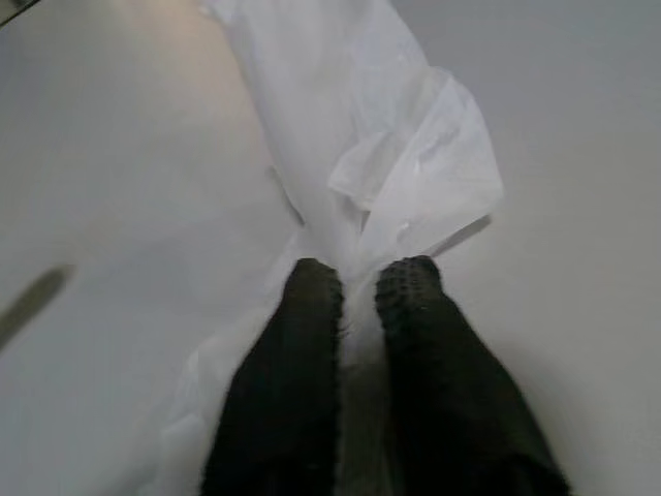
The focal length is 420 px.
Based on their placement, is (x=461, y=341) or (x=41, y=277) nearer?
(x=461, y=341)

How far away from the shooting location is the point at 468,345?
0.066m

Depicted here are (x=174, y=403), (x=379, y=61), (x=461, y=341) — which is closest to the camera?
(x=461, y=341)

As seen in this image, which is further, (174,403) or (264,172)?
(264,172)

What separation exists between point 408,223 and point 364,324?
0.030m

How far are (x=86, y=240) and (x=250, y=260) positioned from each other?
0.066 metres

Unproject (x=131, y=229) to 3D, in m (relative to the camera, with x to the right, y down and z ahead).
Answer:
(-0.067, -0.004, 0.141)

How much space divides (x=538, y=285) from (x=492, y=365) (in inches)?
1.51

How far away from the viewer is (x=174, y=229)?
0.136 metres

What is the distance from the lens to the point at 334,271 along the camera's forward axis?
3.61 inches

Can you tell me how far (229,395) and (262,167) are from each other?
9.1 cm

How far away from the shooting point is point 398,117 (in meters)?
0.121

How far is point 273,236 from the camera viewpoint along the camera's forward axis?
123 millimetres

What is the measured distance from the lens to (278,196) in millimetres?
133

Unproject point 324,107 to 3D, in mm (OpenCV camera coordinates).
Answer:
(-2, -43, 133)

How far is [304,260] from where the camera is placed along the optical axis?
0.321 ft

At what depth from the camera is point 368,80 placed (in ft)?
0.429

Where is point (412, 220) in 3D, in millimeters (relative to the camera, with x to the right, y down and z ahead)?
(21, -6, 107)

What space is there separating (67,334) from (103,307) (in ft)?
0.039

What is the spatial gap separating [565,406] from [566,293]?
2.5 cm

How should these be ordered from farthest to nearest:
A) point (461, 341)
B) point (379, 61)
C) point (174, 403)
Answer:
point (379, 61)
point (174, 403)
point (461, 341)

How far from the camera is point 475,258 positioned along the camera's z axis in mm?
102

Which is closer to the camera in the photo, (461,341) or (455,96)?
(461,341)
